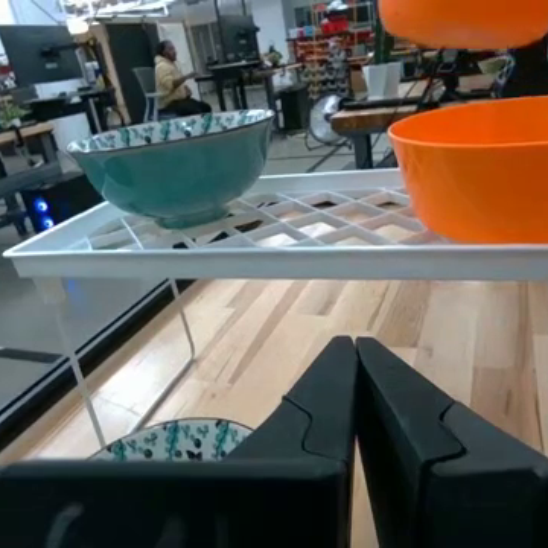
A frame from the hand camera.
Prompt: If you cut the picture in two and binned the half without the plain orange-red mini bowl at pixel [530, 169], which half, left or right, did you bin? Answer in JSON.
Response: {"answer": "left"}

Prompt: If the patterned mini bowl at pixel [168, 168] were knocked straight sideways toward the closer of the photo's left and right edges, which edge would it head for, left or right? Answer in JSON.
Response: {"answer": "left"}

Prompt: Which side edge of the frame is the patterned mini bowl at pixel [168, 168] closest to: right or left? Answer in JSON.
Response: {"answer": "left"}

